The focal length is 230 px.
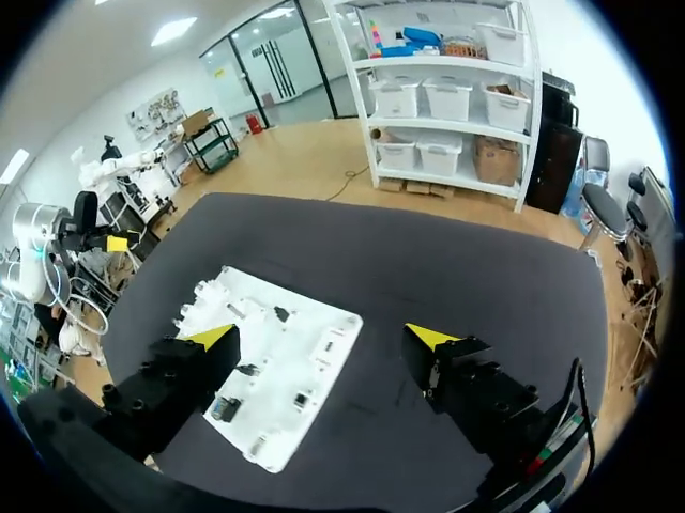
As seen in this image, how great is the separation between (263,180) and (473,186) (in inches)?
73.03

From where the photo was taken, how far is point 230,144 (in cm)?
278.4

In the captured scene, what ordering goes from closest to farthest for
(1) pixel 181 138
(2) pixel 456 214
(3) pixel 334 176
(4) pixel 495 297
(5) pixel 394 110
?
(4) pixel 495 297 < (5) pixel 394 110 < (2) pixel 456 214 < (3) pixel 334 176 < (1) pixel 181 138

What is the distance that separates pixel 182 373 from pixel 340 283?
305 mm

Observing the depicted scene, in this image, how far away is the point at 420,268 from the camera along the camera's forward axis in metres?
0.329

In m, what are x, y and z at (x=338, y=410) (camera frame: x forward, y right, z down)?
(0.228, 0.011, 0.198)

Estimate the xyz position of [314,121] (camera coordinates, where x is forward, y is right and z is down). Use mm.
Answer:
(2974, -234, -1913)

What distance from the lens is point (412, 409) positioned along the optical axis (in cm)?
20.5

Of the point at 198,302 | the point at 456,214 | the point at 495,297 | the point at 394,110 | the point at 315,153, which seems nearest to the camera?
the point at 495,297

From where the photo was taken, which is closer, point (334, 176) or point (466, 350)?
point (466, 350)

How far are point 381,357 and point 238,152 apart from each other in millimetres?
3332

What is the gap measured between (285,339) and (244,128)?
157.72 inches

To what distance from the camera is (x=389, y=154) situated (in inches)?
53.83

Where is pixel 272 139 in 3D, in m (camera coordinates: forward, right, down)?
(2.917, -0.828, -1.594)

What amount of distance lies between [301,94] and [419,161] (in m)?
2.378

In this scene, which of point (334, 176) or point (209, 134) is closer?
point (334, 176)

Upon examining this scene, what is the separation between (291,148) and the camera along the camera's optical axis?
2485mm

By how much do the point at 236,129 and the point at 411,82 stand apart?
11.033 feet

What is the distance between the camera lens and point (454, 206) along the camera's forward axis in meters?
1.277

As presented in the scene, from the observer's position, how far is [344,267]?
369mm

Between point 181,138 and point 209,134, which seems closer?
point 181,138

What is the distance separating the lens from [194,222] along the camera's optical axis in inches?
24.48

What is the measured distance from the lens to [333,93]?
8.384 feet
